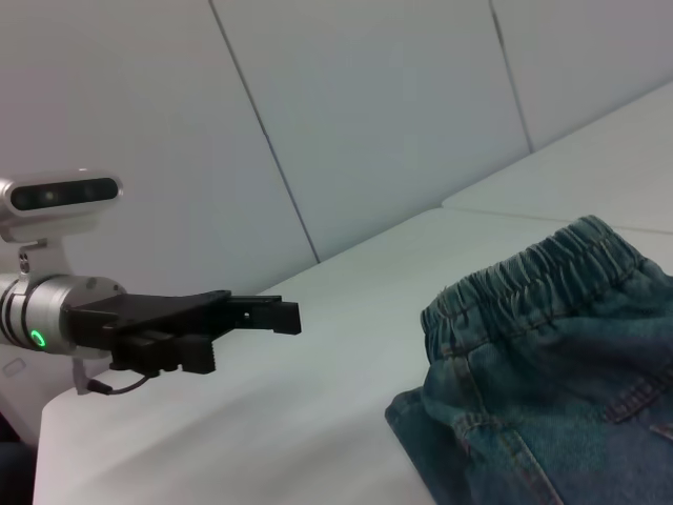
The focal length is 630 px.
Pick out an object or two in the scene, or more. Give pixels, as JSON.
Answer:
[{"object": "shorts", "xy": [558, 358]}]

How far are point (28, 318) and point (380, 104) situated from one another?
1.987ft

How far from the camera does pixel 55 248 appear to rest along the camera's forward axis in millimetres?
475

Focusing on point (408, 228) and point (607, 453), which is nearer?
point (607, 453)

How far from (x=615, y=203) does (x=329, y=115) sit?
1.296 ft

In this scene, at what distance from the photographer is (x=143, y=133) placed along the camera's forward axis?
80.1cm

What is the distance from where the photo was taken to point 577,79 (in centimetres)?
103.4

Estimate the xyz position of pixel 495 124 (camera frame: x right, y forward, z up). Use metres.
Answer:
(0.237, 0.996, 0.202)

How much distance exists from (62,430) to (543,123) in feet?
2.67

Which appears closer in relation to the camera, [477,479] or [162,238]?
[477,479]

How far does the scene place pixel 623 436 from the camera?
1.169 feet

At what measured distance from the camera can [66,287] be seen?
0.44 meters

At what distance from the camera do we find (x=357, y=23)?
34.56 inches

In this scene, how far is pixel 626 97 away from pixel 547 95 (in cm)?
16.2

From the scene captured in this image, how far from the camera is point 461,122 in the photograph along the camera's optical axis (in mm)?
972

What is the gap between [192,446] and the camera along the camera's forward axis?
0.55 metres

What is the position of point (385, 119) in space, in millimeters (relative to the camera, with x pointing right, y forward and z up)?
(61, 924, 195)

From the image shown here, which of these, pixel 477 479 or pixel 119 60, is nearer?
pixel 477 479
